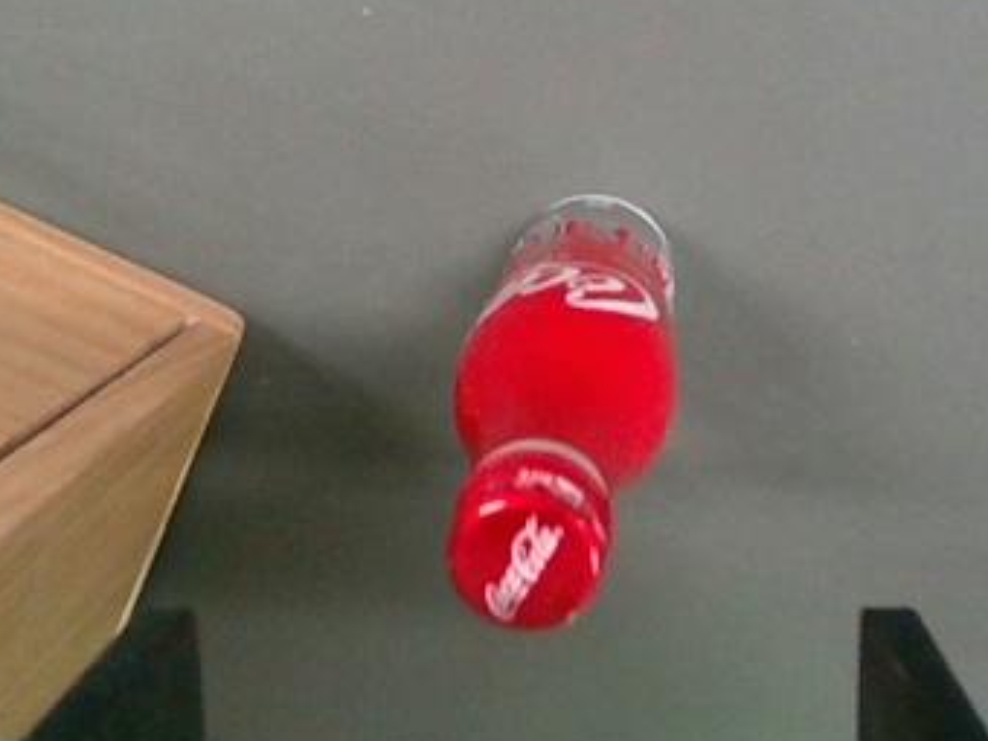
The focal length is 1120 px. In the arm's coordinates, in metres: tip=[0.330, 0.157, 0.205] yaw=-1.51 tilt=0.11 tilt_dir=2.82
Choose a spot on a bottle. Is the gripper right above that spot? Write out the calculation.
Bottle: at (568, 353)
Spot straight below the gripper: (537, 513)
Offset right in the image ≈ 0.002 m
Offset up in the image ≈ 0.009 m
Image right, in the arm's axes = (cos(yaw), sin(yaw)) = (cos(-1.51), sin(-1.51)) = (0.061, -0.998)
Image up, in the arm's axes = (-sin(yaw), cos(yaw)) = (0.998, 0.061)
Move = offset right × image right + offset up × image up = 0.002 × (0.061, -0.998) + 0.009 × (0.998, 0.061) = (0.009, -0.001) m
New position = tip + move = (0.330, 0.157) + (0.009, -0.001) = (0.339, 0.156) m
Distance to move = √(0.009² + (-0.001)²) = 0.009 m
Lined up (within 0.02 m)? 0.009 < 0.02, so yes
